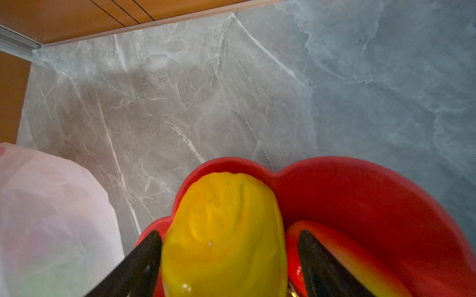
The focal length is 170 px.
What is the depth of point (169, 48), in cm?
21.9
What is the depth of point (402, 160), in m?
0.118
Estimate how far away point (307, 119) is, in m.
0.144
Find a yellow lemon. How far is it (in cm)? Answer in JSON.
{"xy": [223, 252], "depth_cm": 7.3}
